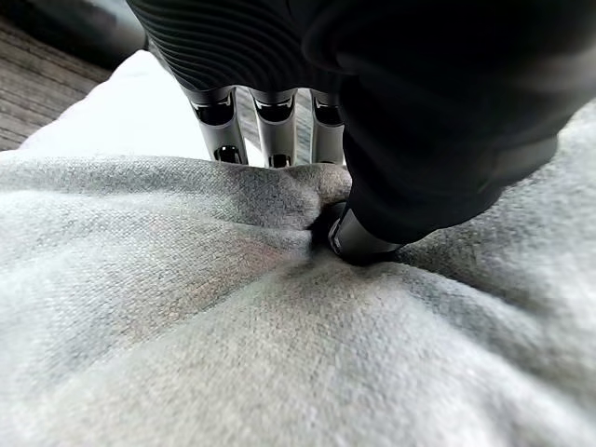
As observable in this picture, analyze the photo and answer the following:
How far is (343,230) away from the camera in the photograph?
87mm

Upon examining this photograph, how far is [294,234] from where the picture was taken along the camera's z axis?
10.0cm

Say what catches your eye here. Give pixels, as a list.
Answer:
- grey cloth (280, 354)

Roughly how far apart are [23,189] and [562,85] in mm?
141

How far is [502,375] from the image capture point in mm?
70

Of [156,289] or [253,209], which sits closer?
[156,289]

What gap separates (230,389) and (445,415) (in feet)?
0.169

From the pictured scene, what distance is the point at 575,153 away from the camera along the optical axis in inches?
2.74

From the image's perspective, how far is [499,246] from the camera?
71mm

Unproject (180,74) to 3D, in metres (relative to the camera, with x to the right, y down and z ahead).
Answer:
(-0.039, -0.052, 0.091)

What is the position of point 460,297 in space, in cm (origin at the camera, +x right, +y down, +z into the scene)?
(3.9, 1.4, 7.3)

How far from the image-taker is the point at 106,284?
77 mm

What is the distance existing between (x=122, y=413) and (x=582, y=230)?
122 millimetres

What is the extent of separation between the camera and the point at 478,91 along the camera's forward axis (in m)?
0.043

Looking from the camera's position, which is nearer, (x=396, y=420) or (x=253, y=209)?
(x=396, y=420)

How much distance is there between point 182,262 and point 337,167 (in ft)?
0.227

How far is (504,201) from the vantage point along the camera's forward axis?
72 mm
